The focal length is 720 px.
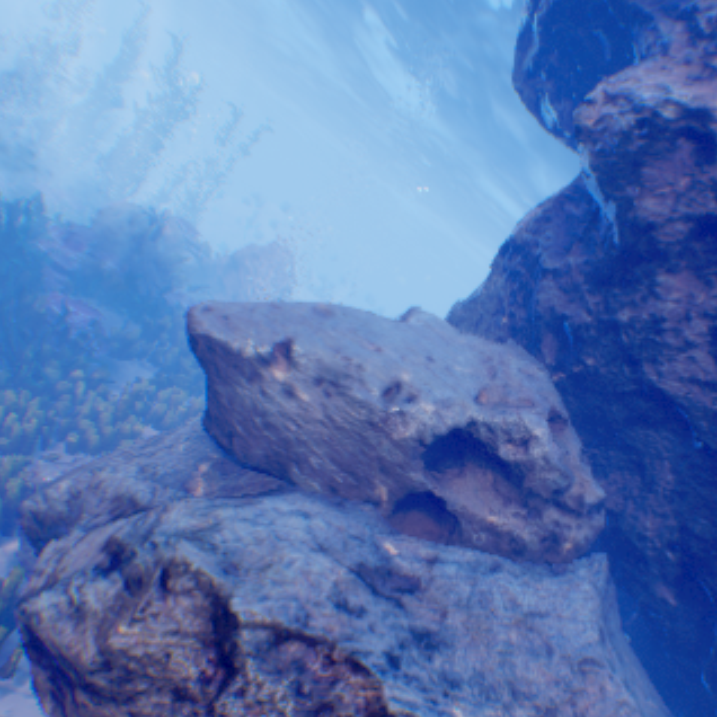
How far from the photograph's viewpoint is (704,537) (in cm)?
611

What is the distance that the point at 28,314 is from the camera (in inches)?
506

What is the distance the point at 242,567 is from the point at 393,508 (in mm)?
2486

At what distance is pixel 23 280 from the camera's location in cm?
1416

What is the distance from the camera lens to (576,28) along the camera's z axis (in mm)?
7928

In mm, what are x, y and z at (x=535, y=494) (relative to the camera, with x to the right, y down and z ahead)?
(1684, 1298, 6544)

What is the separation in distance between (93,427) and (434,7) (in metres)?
16.7

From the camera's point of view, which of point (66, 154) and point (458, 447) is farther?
point (66, 154)

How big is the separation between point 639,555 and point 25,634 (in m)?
5.29

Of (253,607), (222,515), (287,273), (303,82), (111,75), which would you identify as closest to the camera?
(253,607)

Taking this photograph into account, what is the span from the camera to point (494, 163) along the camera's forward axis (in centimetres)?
3167

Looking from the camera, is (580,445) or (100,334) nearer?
(580,445)

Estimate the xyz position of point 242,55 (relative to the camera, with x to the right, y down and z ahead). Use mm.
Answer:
(-7337, -20628, 54896)

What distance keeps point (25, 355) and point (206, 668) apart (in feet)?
29.1

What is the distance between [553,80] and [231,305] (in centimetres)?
473

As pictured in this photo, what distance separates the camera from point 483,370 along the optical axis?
7100mm

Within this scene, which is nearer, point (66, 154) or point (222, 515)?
point (222, 515)

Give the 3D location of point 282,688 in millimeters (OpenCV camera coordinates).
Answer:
(-430, 1973, 4262)

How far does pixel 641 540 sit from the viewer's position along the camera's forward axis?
22.1 ft

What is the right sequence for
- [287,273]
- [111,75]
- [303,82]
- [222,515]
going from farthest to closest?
[303,82], [111,75], [287,273], [222,515]

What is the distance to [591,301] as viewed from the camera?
6.96m

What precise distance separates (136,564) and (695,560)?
15.7 ft

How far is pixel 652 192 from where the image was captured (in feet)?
20.0
